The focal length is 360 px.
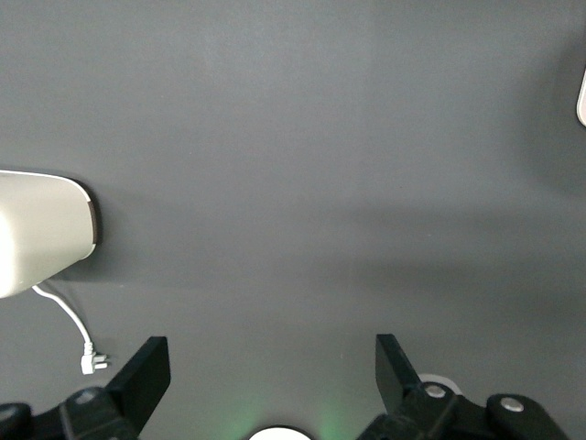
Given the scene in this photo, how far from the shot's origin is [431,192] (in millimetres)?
501

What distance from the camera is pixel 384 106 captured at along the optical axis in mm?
472

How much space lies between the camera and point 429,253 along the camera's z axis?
1.732 ft

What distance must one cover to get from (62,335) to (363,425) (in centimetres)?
56.7

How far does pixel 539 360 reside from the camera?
1.852 ft

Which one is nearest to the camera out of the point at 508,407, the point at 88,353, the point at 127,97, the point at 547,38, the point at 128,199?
the point at 508,407

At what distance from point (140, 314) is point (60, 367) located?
212 millimetres

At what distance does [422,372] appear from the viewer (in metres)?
0.591

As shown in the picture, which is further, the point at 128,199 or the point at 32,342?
the point at 32,342

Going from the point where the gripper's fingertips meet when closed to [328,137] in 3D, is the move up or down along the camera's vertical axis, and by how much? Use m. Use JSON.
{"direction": "up", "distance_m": 0.182}

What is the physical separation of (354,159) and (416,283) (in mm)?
214

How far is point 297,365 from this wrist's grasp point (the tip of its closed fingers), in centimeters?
48.0

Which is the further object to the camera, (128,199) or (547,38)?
(128,199)

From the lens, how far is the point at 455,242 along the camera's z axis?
52.0cm

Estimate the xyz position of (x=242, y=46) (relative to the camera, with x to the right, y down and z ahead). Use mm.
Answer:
(-71, -234, 466)

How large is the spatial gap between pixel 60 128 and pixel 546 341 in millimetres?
811

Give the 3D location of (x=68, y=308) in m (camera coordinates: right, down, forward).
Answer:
(-0.394, 0.146, 0.610)

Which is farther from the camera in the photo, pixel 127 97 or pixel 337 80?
pixel 127 97

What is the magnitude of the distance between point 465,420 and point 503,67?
48.0cm

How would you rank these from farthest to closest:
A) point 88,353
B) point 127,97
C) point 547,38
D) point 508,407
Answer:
1. point 88,353
2. point 127,97
3. point 547,38
4. point 508,407

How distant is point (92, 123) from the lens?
1.688ft

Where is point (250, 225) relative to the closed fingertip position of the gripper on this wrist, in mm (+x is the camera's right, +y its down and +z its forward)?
(-59, -61, 376)

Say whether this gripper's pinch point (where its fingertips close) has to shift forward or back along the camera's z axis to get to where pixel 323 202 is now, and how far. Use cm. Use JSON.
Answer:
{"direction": "forward", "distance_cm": 35.5}

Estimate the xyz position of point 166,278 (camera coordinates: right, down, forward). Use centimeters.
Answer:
(-21.3, 8.9, 58.2)

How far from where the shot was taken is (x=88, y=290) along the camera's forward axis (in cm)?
60.2

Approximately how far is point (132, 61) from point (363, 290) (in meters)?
0.471

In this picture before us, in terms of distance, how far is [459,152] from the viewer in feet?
1.580
